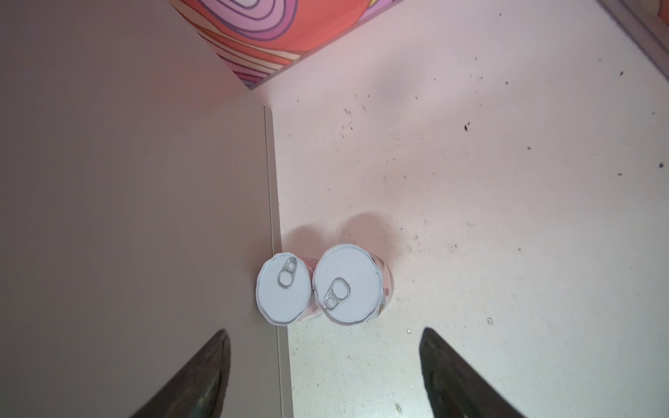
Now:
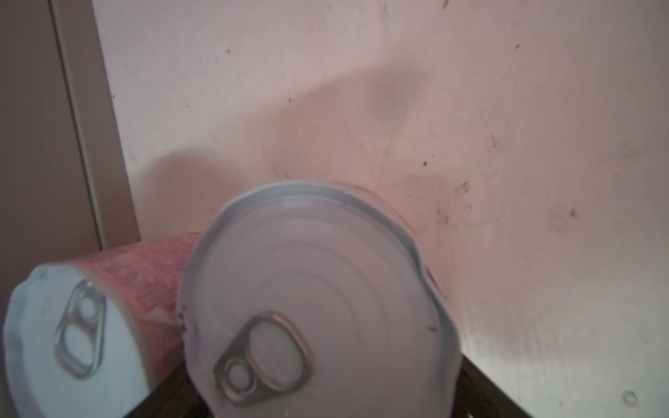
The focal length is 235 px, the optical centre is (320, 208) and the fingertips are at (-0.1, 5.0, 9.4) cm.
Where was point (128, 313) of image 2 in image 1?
[305, 267]
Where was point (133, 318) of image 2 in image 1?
[307, 270]
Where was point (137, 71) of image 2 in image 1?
[291, 195]
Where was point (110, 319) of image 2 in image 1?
[298, 270]
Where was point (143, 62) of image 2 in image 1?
[294, 192]
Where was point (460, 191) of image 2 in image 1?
[415, 238]
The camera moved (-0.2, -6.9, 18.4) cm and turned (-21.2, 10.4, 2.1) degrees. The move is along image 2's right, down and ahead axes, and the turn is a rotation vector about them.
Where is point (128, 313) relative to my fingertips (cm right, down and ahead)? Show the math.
Match in image 1: (305, 267)
Lens distortion: small
With the camera's turn undone = (305, 267) rotated by (21.2, -10.4, -2.1) degrees = (262, 180)
Disparity in x = 262 - 128 = 134 px
Pixels from centre = 262 - 320 = -58 px
Depth = (focal length · move right - pixels from centre · move ahead) / disparity = (235 · (-0.2) - (-58) · 18.4) / 134 = (-47 - (-1067.2)) / 134 = 1020.2 / 134 = 7.6 cm
Right of the camera ≈ -6.2 cm
Down from the camera ≈ 3.2 cm
Offset = (right, down, depth) - fingertips = (-6.2, 3.2, 7.6) - (-0.1, 5.0, 9.4) = (-6.1, -1.8, -1.8) cm
Between the fingers? no
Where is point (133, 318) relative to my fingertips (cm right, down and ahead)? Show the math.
Match in image 1: (307, 270)
Lens distortion: small
With the camera's turn undone = (307, 270) rotated by (21.2, -10.4, -2.1) degrees = (265, 183)
Disparity in y = 183 - 318 = -135 px
Pixels from centre = 183 - 208 = -25 px
Depth = (focal length · move down - pixels from centre · move ahead) / disparity = (235 · (-6.9) - (-25) · 18.4) / (-135) = (-1621.5 - (-460)) / (-135) = -1161.5 / (-135) = 8.6 cm
Right of the camera ≈ -6.9 cm
Down from the camera ≈ 3.8 cm
Offset = (right, down, depth) - fingertips = (-6.9, 3.8, 8.6) - (-0.1, 5.0, 9.4) = (-6.8, -1.2, -0.8) cm
Between the fingers? no
